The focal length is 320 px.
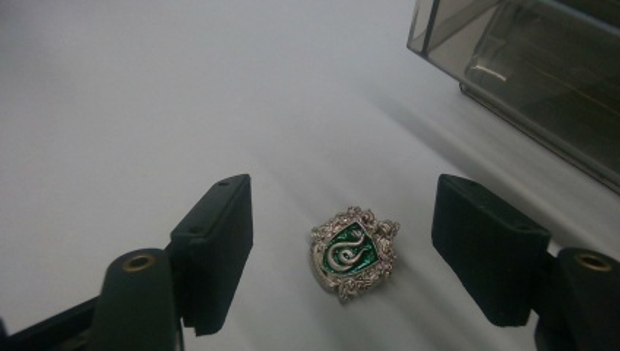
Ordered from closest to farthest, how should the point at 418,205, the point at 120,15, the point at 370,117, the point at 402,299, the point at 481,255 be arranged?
the point at 481,255, the point at 402,299, the point at 418,205, the point at 370,117, the point at 120,15

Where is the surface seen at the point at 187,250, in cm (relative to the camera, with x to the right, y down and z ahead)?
(-2.4, 1.5, 6.3)

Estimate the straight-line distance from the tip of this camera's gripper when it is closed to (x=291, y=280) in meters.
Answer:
0.047

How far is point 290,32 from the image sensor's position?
218mm

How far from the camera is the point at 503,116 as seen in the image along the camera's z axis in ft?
0.562

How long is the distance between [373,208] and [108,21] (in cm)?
23.5

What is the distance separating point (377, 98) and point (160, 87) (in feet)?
0.436

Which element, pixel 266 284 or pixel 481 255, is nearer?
pixel 481 255

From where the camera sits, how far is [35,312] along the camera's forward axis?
5.17 inches

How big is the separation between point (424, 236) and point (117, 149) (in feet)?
0.538

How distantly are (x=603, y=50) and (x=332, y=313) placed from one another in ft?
0.374

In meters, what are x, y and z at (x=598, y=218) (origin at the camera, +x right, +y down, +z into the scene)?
(0.131, 0.020, 0.143)

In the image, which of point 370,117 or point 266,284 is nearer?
point 266,284

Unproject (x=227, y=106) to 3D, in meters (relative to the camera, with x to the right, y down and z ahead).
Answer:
(-0.048, -0.040, 0.186)

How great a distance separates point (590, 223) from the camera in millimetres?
142

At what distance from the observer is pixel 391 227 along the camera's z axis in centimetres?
12.8

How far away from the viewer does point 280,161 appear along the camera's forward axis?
0.540ft

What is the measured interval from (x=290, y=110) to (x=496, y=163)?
0.367 feet

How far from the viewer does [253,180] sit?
160 mm

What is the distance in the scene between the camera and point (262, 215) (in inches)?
5.89

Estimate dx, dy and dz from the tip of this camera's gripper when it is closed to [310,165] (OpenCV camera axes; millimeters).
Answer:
(-8, -11, 50)

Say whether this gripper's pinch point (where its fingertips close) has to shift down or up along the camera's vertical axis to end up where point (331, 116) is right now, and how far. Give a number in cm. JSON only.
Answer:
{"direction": "up", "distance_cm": 4.0}

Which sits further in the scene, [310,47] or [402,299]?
[310,47]

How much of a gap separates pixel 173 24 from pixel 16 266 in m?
0.176

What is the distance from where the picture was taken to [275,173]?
16.1cm

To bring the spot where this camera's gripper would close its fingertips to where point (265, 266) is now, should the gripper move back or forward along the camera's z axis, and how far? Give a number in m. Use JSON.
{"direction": "forward", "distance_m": 0.025}

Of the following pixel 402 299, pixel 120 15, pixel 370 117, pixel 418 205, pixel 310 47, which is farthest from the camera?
pixel 120 15
